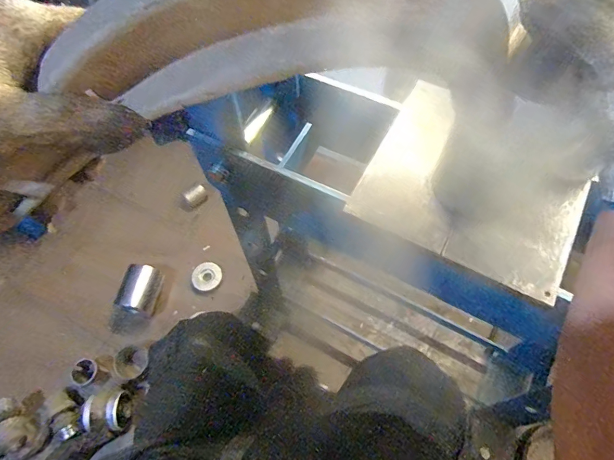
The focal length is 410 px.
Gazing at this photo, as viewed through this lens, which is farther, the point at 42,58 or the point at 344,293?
the point at 344,293

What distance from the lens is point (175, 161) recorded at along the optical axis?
1.153 m

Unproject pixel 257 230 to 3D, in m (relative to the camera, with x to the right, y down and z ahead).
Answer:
(-0.094, 0.000, 0.774)

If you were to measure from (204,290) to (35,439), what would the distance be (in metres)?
0.446

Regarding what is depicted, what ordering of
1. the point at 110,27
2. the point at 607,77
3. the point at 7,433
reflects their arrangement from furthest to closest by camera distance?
1. the point at 7,433
2. the point at 607,77
3. the point at 110,27

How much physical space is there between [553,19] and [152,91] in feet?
0.681

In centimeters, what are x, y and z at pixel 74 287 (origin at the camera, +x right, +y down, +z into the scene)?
(-62.3, 15.3, 108.5)

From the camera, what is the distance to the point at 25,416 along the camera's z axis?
836mm

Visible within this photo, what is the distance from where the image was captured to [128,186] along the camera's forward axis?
1.155 meters

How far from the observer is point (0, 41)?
0.601 feet

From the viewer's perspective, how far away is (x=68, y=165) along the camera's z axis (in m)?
0.232

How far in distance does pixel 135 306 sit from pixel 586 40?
95.2 centimetres

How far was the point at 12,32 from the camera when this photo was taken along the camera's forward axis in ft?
0.609

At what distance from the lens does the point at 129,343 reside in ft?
3.128

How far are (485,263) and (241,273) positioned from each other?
72.8cm

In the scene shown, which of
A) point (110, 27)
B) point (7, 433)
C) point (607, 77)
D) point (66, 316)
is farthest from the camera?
point (66, 316)

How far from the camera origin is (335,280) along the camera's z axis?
38.83 inches

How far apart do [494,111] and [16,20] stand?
0.275m

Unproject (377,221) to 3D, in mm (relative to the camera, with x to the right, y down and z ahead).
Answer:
(68, -8, 393)

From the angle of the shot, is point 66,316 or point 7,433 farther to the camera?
point 66,316

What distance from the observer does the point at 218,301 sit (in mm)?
997

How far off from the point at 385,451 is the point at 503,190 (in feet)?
1.254
